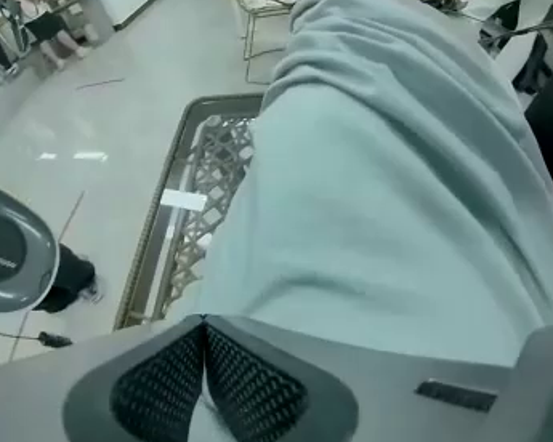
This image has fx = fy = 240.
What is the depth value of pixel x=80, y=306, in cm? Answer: approximately 91.2cm
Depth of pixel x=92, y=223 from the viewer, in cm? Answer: approximately 109.5cm
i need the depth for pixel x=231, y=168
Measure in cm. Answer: approximately 40.7cm
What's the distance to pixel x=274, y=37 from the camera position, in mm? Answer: approximately 1745mm
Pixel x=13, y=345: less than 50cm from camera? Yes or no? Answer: no
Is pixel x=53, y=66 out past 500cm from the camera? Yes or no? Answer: no
